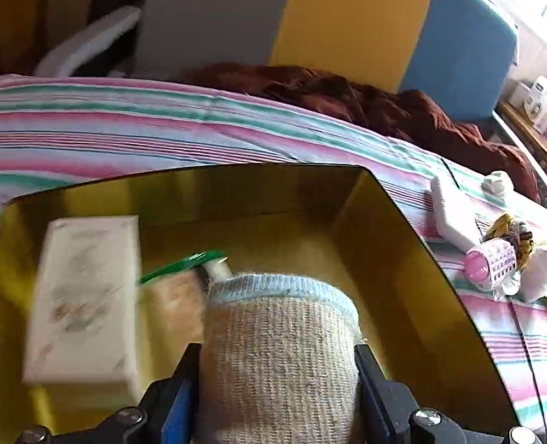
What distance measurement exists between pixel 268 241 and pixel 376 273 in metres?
0.092

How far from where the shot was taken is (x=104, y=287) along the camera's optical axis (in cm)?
14.6

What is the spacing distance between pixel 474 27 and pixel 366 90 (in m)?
0.461

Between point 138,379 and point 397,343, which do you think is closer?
point 138,379

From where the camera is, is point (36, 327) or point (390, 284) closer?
point (36, 327)

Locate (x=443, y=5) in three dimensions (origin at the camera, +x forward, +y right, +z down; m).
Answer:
(0.744, 0.485, -0.657)

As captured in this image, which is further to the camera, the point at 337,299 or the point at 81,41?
the point at 81,41

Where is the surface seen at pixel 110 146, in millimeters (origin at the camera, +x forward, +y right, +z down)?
(296, -158, -78)

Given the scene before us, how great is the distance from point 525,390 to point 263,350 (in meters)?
0.296

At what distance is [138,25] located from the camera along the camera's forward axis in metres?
0.762

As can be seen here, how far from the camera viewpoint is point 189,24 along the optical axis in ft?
2.536

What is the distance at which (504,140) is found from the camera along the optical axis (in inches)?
34.86

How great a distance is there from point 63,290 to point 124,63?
0.903 meters

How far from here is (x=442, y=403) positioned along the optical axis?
19.5 centimetres

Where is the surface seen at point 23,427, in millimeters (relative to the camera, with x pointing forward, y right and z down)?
(117, -137, 105)

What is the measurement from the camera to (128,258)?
0.534ft

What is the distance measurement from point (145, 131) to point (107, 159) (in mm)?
58

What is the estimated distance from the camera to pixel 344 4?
0.753 m

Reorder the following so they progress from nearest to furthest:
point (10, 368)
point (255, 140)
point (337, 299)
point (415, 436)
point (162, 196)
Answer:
point (415, 436) < point (337, 299) < point (10, 368) < point (162, 196) < point (255, 140)

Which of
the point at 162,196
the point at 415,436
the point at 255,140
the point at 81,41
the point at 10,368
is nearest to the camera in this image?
the point at 415,436

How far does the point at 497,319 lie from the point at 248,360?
29.9 centimetres

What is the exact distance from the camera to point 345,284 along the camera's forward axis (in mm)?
250

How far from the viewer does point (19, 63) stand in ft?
2.649
